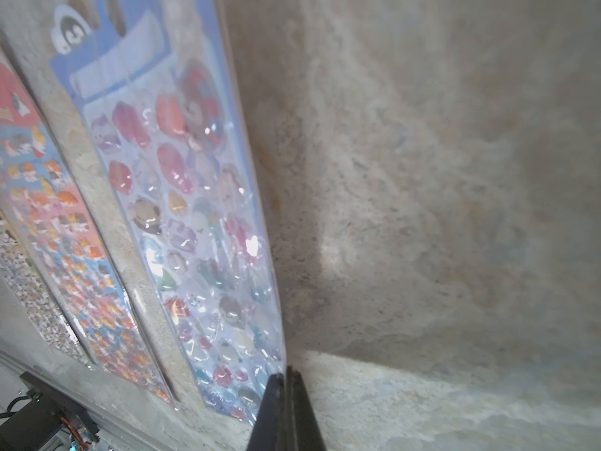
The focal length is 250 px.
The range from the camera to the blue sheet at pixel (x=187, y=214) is 9.2 cm.
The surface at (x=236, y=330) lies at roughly 11.2 cm from the camera.
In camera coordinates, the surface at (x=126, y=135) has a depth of 8.7 cm.
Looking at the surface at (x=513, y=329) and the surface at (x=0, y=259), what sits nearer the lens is the surface at (x=513, y=329).
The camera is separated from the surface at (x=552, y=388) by 7.1 cm.
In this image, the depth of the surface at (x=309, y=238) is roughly 8.1 cm.
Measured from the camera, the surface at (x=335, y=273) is 8.2 cm away.
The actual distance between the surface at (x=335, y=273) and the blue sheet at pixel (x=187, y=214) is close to 5.7 cm.
